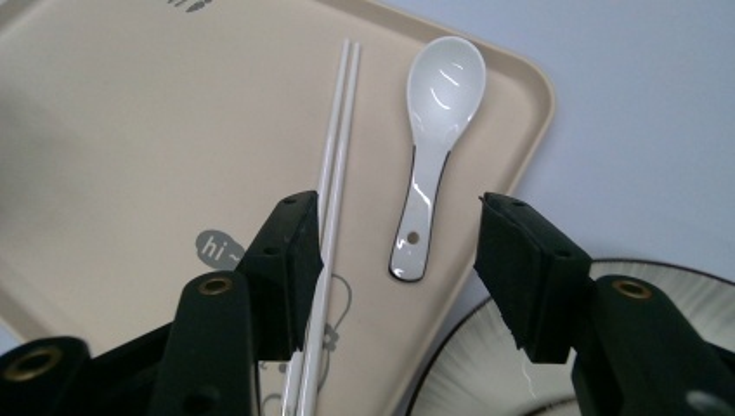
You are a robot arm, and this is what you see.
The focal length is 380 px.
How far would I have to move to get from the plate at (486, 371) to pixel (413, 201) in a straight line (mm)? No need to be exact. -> 83mm
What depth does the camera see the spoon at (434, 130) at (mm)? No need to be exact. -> 202mm
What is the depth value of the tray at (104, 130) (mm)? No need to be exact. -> 236mm
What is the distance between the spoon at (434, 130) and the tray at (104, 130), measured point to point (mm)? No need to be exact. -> 204mm
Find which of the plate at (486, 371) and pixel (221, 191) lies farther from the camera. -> pixel (221, 191)
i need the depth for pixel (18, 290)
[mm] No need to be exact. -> 199mm
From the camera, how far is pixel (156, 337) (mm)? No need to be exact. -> 66mm
